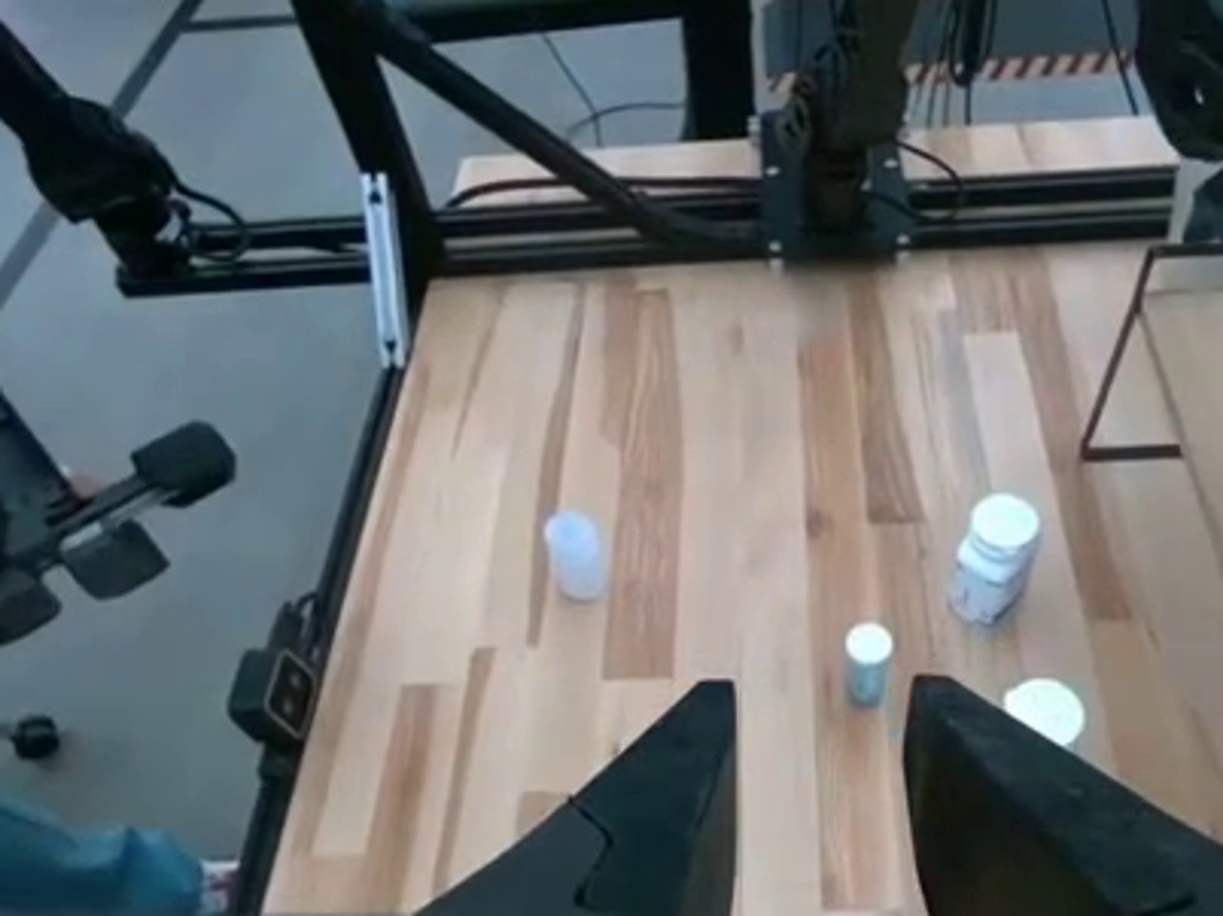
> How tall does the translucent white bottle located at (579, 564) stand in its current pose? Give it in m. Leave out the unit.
0.064
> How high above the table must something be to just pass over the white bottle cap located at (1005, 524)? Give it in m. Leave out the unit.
0.085
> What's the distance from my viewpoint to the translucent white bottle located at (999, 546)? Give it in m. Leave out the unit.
0.574
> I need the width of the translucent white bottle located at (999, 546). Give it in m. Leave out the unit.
0.043
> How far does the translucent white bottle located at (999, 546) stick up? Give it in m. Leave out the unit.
0.085
